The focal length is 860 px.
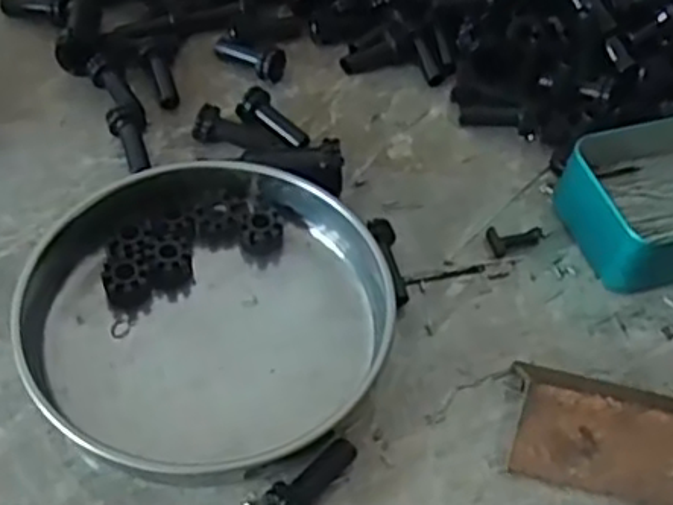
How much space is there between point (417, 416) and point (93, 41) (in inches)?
9.78

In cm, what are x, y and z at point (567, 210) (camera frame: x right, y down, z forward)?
(10.6, -1.9, 39.9)

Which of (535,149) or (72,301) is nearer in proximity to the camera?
(72,301)

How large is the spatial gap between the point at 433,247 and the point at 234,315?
9.6cm

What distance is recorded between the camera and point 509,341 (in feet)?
1.179

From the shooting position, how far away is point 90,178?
0.401m

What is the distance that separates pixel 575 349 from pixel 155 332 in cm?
17.3

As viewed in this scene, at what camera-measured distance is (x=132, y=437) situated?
0.313 meters

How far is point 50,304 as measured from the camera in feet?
1.144

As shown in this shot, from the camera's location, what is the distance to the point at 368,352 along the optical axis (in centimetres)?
34.2

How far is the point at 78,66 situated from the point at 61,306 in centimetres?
14.9

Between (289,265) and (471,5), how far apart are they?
200 millimetres

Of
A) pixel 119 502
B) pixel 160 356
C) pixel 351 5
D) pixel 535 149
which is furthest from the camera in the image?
pixel 351 5

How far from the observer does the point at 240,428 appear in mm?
321

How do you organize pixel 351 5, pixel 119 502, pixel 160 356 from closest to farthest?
pixel 119 502 < pixel 160 356 < pixel 351 5

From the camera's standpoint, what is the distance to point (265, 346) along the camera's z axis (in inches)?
13.68

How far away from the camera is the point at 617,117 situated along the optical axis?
0.430 metres

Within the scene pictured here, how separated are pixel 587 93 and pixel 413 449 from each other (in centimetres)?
21.4

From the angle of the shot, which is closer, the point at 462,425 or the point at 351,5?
the point at 462,425

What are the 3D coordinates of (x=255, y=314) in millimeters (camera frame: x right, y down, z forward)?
(-33, 26, 358)

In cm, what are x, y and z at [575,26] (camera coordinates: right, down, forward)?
(12.1, -11.5, 44.0)

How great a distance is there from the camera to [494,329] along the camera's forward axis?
362 millimetres

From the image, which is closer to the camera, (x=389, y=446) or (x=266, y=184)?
(x=389, y=446)
